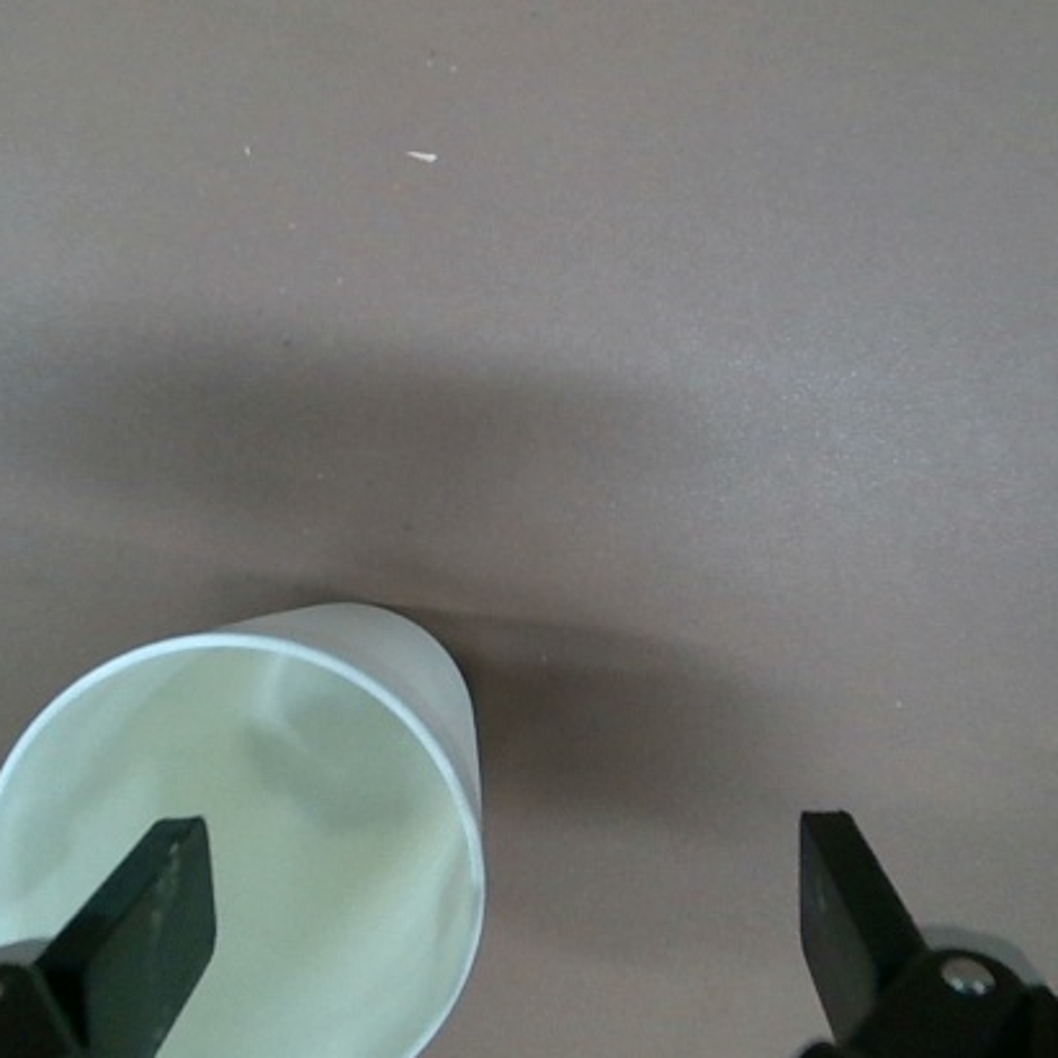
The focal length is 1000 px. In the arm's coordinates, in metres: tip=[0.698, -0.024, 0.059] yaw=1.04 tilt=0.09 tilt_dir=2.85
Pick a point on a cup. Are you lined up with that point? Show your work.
Cup: pixel (310, 729)
Where the gripper would land: (504, 827)
Gap right in the picture ≈ -0.049 m
Gap up in the picture ≈ -0.001 m
Picture right, in the arm's axes = (cos(yaw), sin(yaw)) = (cos(1.04), sin(1.04)) = (0.506, 0.862)
Picture up, in the arm's axes = (-sin(yaw), cos(yaw)) = (-0.862, 0.506)
Move = gap right × picture right + gap up × picture up = -0.049 × (0.506, 0.862) + (-0.001) × (-0.862, 0.506) = (-0.024, -0.043) m
Target = tip + move = (0.698, -0.024) + (-0.024, -0.043) = (0.674, -0.067) m
Distance to move = √((-0.024)² + (-0.043)²) = 0.049 m
Lined up (within 0.02 m)? 0.049 ≥ 0.02, so no
